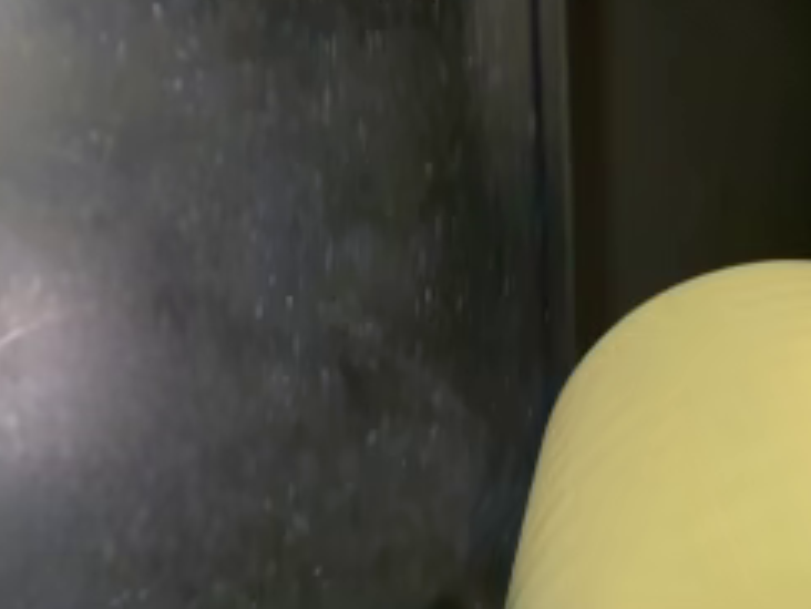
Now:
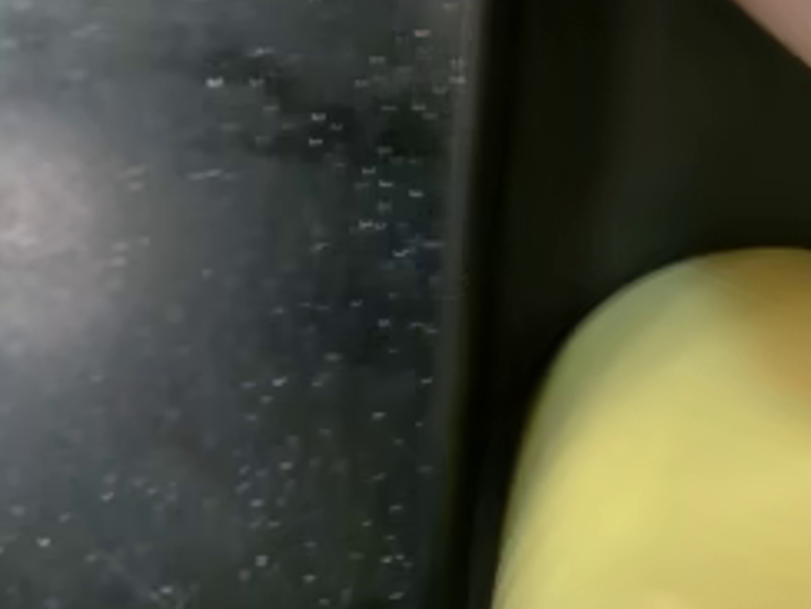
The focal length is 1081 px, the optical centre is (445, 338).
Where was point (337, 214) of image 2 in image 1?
[448, 65]
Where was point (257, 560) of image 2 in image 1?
[422, 299]
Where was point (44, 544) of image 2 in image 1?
[289, 306]
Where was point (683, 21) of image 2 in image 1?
out of view
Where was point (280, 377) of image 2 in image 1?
[425, 173]
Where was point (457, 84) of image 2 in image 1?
out of view
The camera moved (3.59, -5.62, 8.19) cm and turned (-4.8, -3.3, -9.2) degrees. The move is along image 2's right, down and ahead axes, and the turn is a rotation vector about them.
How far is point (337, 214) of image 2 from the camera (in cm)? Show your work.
In image 1: (448, 65)
Lens distortion: small
Corrected for the turn = (448, 65) rotated by (4.8, 3.3, 9.2) degrees = (563, -25)
Shift in y = -25 - 214 = -239 px
Pixels from centre = -25 - 338 = -363 px
Depth = (focal length × move down - pixels from centre × move ahead) / shift = (1081 × (-5.62) - (-363) × 8.19) / (-239) = (-6075.22 - (-2972.97)) / (-239) = -3102.25 / (-239) = 13.0 cm
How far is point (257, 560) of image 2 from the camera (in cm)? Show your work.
In image 1: (422, 299)
Lens distortion: small
Corrected for the turn = (422, 299) rotated by (4.8, 3.3, 9.2) degrees = (498, 210)
Shift in y = 210 - 560 = -350 px
Pixels from centre = 210 - 338 = -128 px
Depth = (focal length × move down - pixels from centre × move ahead) / shift = (1081 × (-5.62) - (-128) × 8.19) / (-350) = (-6075.22 - (-1048.32)) / (-350) = -5026.9 / (-350) = 14.4 cm
